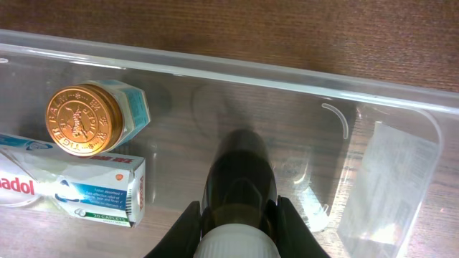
move to the gold cap in tool frame ... Left 7.6 centimetres / up 2.1 centimetres / forward 4.1 centimetres
tool tip to the container at (x=359, y=135) ... 12.5 centimetres
